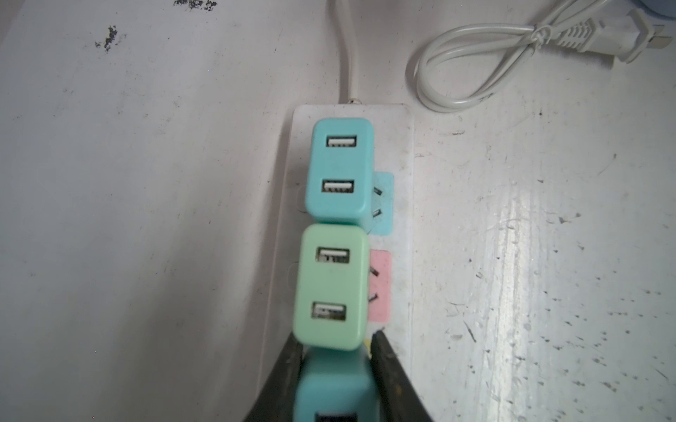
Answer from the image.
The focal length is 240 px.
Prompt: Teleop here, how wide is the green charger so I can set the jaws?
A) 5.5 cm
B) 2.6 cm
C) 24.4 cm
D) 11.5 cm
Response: B

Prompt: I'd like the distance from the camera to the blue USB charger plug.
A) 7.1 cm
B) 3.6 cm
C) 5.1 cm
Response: A

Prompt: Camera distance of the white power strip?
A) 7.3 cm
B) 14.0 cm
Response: B

